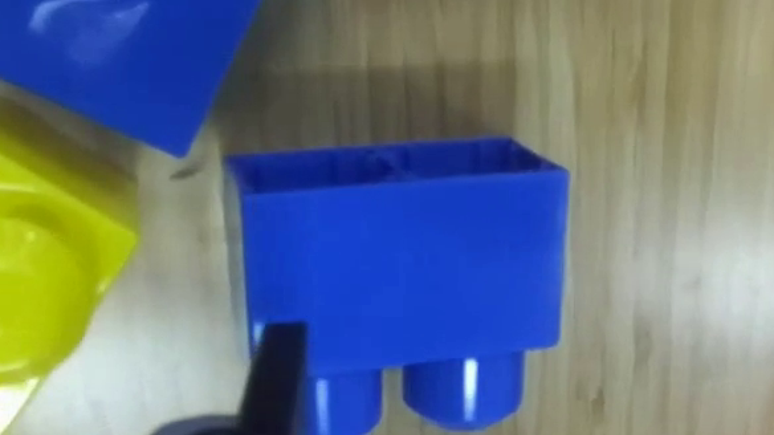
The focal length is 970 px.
**Question:** width of the small blue brick located at x=403, y=253? Round it.
**Answer:** The physical width of the small blue brick located at x=403, y=253 comes out to 6cm.

**Question:** which one is more distant the table located at x=749, y=96 or the small blue brick located at x=403, y=253
**Answer:** Of the two, the table located at x=749, y=96 and the small blue brick located at x=403, y=253, the farther is the table.

**Question:** Straight-line distance, the table located at x=749, y=96 to the small blue brick located at x=403, y=253? Round it.
**Answer:** Between the table located at x=749, y=96 and the small blue brick located at x=403, y=253, the distance is 10cm.

